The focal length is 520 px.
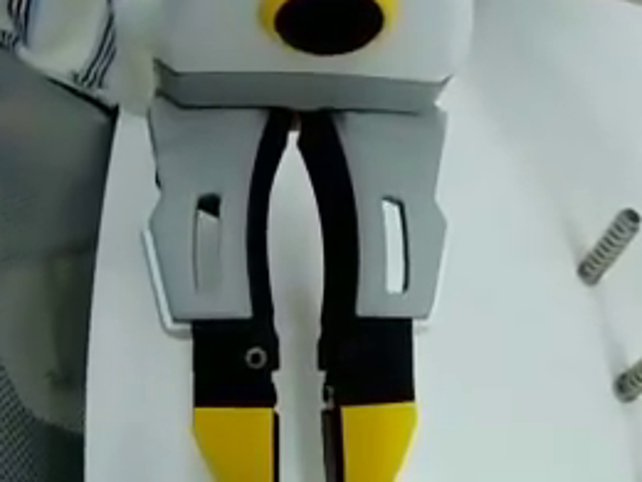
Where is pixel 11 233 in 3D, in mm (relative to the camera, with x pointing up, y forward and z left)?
(9, 259, 173)

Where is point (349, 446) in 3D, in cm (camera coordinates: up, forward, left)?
(-5.2, 12.6, -0.8)

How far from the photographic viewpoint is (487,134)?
14.36 inches

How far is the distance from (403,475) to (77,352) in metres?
0.20

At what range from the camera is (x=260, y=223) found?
0.464 ft

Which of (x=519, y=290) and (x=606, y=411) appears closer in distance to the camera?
(x=606, y=411)

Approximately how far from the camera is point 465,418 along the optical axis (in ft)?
0.78

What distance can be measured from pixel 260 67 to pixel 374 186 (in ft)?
0.15

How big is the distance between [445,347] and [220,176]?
169 millimetres

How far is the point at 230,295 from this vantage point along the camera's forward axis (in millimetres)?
130

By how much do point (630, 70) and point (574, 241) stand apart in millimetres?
287

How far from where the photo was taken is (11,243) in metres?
0.26

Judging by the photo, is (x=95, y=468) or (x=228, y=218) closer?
(x=228, y=218)

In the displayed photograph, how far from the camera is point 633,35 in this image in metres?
0.52

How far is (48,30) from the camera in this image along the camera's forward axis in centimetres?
18.2

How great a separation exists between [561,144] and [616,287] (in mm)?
128

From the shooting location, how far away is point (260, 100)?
136mm

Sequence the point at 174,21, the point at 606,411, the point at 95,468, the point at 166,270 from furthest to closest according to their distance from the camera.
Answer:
the point at 606,411, the point at 95,468, the point at 166,270, the point at 174,21

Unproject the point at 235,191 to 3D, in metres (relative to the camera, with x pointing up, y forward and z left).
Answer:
(0.013, 0.137, 0.022)

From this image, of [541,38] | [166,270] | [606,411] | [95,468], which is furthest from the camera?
[541,38]

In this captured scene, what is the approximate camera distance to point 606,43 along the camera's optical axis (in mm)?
490

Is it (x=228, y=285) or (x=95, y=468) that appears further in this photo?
(x=95, y=468)

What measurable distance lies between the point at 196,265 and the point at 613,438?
23.2cm
